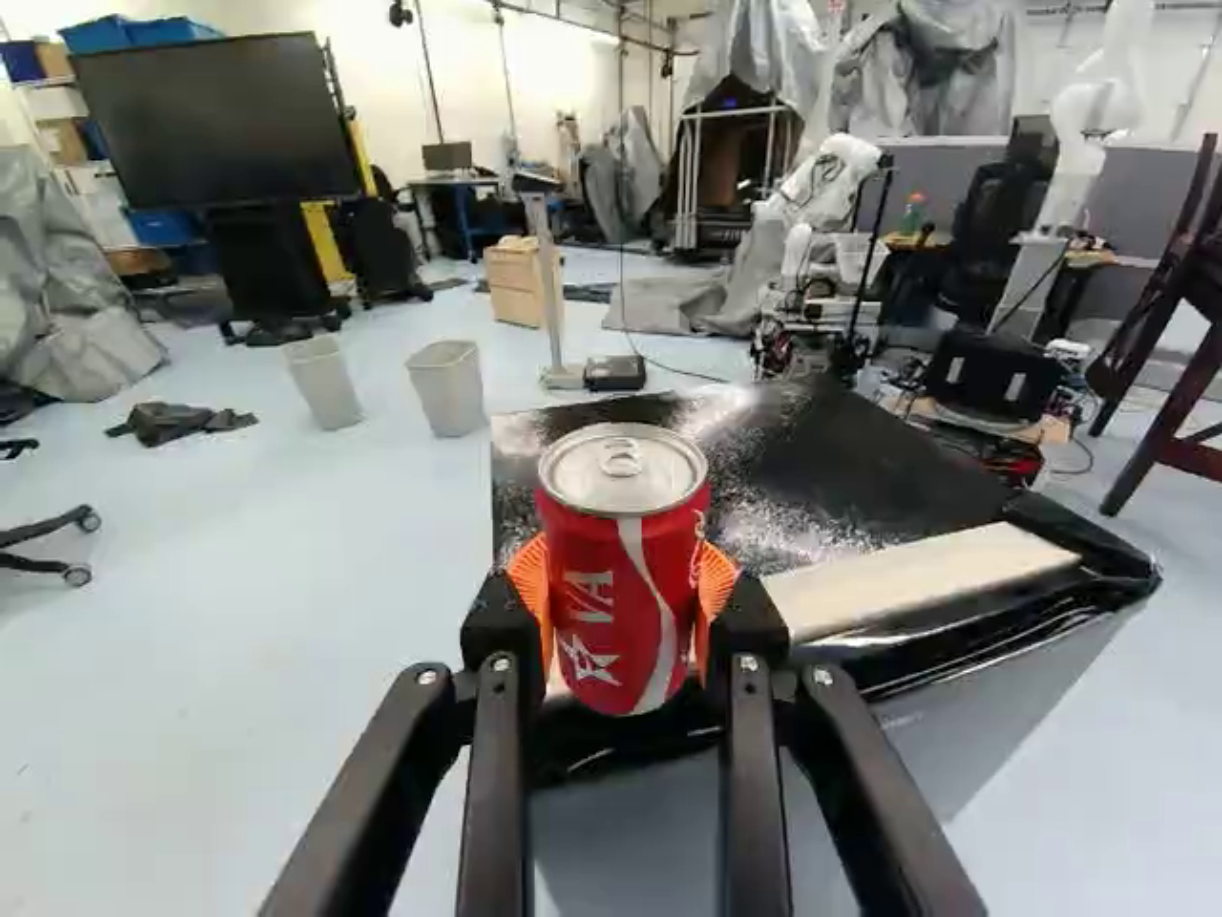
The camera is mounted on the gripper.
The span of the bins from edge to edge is 28 cm.
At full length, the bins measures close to 47 cm.
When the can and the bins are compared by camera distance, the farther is the bins.
